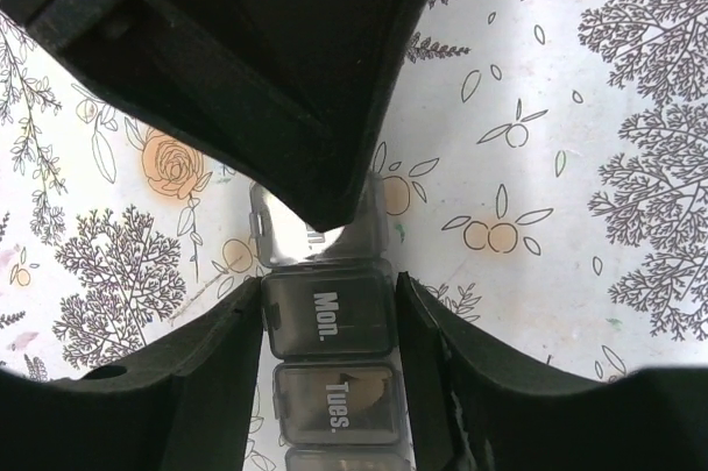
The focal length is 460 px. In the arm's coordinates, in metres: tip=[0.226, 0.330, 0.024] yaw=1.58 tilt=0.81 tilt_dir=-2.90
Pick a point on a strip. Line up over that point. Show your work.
Strip: at (335, 398)
Spot straight below the gripper: (331, 288)
Offset right in the image ≈ 0.005 m
Offset up in the image ≈ -0.030 m
Image right, in the arm's axes = (cos(yaw), sin(yaw)) = (cos(1.58), sin(1.58)) = (-0.009, 1.000)
Image up, in the arm's axes = (-sin(yaw), cos(yaw)) = (-1.000, -0.009)
Move = offset right × image right + offset up × image up = 0.005 × (-0.009, 1.000) + (-0.030) × (-1.000, -0.009) = (0.030, 0.005) m
Goal = tip + move = (0.226, 0.330) + (0.030, 0.005) = (0.256, 0.335) m
Length of the move = √(0.030² + 0.005²) = 0.030 m
Lined up before moving (within 0.02 m)? 0.030 ≥ 0.02, so no
